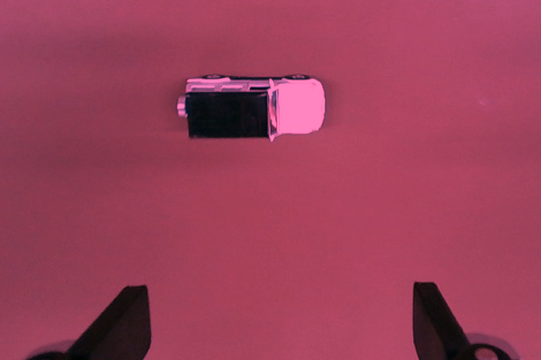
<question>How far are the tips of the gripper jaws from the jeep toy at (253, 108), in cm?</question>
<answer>The distance separating the jeep toy at (253, 108) from the fingertips is 24.1 centimetres.</answer>
